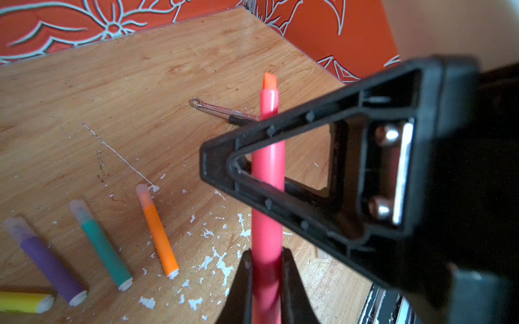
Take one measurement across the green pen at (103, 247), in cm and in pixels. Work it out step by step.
Real size: about 13.6 cm
Opposite edges: (73, 200), (128, 287)
Size in the image = sqrt((128 - 73)^2 + (287 - 200)^2) = 103 px
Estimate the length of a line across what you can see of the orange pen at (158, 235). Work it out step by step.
Real size: about 13.5 cm
Opposite edges: (139, 184), (174, 277)
Size in the image = sqrt((174 - 139)^2 + (277 - 184)^2) = 99 px
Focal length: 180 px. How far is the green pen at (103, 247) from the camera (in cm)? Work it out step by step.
Depth = focal length * real size / size in the image = 180 * 13.6 / 103 = 23.8 cm
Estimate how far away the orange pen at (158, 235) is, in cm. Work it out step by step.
Depth = focal length * real size / size in the image = 180 * 13.5 / 99 = 24.5 cm
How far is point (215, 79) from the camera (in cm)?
43.6
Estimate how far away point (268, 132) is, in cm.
7.0
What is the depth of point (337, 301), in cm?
26.8
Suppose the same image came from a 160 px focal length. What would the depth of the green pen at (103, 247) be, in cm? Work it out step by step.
Depth = focal length * real size / size in the image = 160 * 13.6 / 103 = 21.1 cm
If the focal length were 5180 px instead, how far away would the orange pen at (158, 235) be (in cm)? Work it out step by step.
Depth = focal length * real size / size in the image = 5180 * 13.5 / 99 = 706.4 cm
